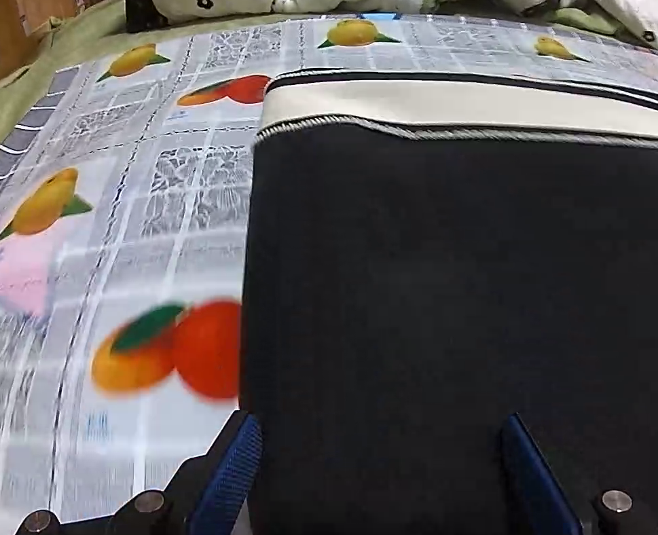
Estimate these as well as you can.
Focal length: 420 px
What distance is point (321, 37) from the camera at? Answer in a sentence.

From the lens, point (321, 37) is about 40.2cm away.

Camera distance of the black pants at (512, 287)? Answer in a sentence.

The estimated depth of the black pants at (512, 287) from the camera is 14.0cm.

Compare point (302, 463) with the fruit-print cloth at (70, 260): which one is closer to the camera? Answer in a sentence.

Between point (302, 463) and the fruit-print cloth at (70, 260), the one closer to the camera is point (302, 463).

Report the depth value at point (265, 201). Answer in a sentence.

The distance between the camera and point (265, 201) comes out to 17.6cm.

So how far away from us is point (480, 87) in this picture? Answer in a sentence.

The camera depth at point (480, 87) is 20.4cm.

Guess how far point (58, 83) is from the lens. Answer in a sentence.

The distance between the camera and point (58, 83) comes out to 39.1cm.

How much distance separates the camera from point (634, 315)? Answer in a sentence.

The depth of point (634, 315) is 12.6cm.

